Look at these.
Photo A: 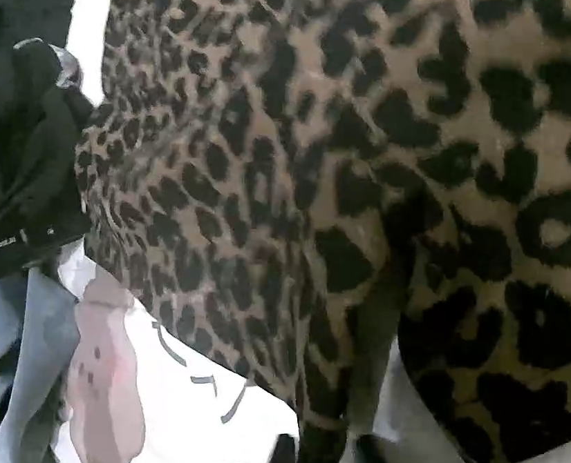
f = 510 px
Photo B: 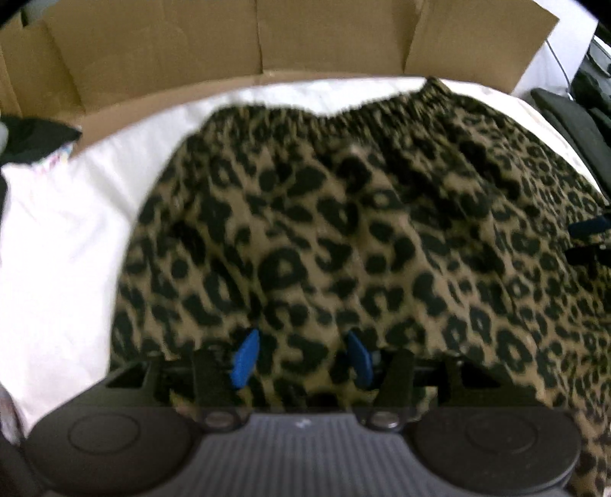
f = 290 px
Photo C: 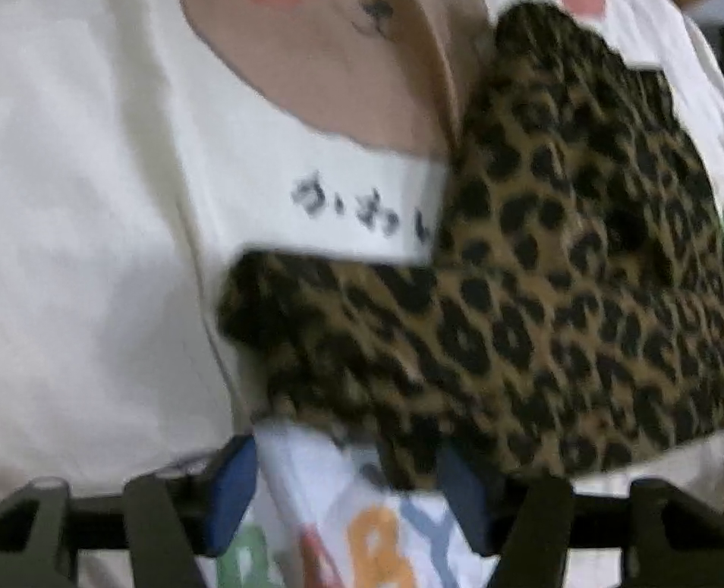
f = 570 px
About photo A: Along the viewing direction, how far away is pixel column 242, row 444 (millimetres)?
Looks like 237 mm.
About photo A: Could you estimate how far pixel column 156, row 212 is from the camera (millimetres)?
244 mm.
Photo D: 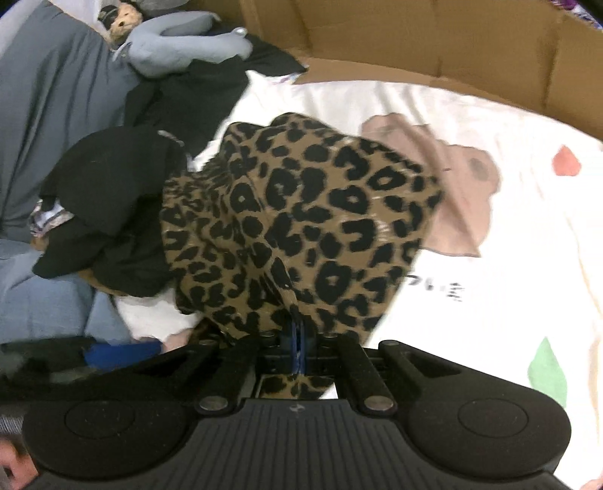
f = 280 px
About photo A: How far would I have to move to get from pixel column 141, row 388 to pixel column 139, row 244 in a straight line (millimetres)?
Just about 117 mm.
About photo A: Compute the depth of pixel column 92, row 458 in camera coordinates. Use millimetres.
Pixel column 92, row 458 sits about 412 mm away.
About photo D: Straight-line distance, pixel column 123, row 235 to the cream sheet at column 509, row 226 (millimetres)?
Estimated: 421 mm.
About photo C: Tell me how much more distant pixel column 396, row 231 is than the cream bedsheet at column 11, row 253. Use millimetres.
by 77 mm
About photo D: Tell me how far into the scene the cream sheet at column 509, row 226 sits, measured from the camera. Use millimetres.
I'd say 247 mm.
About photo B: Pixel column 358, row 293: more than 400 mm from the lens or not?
nope
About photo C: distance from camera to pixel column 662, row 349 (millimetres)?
265 mm from the camera.
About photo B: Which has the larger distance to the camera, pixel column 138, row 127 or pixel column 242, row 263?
I'd go with pixel column 138, row 127.
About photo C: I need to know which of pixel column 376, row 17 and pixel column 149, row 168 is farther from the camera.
pixel column 376, row 17
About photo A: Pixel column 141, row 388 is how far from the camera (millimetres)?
I'd estimate 330 mm.
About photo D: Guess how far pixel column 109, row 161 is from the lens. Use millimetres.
It's about 280 mm away.
